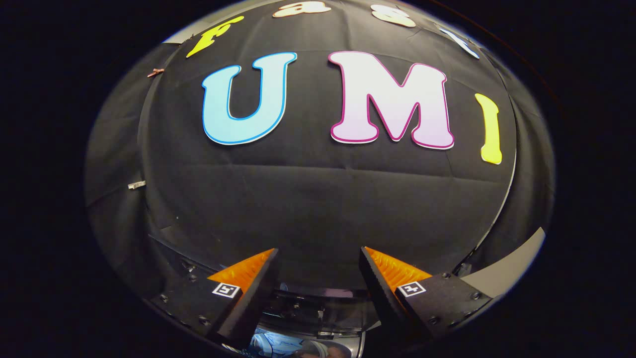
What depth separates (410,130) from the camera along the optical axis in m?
0.343

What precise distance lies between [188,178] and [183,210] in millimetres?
194

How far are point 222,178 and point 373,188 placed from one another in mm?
434

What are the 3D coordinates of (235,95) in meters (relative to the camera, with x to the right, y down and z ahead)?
(-0.245, -0.292, 0.344)

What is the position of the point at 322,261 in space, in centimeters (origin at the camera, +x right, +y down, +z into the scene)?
(0.1, 29.4, 49.4)

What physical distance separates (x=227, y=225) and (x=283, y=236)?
216mm

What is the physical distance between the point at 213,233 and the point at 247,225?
0.203 meters

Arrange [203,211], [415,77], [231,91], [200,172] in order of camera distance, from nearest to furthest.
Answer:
1. [415,77]
2. [231,91]
3. [200,172]
4. [203,211]

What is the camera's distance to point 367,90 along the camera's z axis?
32.0cm

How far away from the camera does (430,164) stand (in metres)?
0.363

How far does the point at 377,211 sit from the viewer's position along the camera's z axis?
41.8 centimetres

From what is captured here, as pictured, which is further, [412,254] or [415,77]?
[412,254]

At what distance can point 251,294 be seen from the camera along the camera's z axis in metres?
0.067

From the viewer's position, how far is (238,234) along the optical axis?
19.47 inches

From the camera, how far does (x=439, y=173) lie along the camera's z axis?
0.367m

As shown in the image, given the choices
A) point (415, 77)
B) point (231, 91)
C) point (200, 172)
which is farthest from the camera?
point (200, 172)

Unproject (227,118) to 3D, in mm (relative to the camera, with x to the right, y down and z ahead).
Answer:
(-268, -220, 368)

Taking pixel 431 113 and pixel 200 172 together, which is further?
pixel 200 172

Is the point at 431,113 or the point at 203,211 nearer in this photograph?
the point at 431,113

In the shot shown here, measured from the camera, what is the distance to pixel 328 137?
0.369 meters

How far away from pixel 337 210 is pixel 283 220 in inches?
6.23

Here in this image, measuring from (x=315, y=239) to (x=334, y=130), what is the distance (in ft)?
1.167

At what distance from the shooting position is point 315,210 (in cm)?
43.3
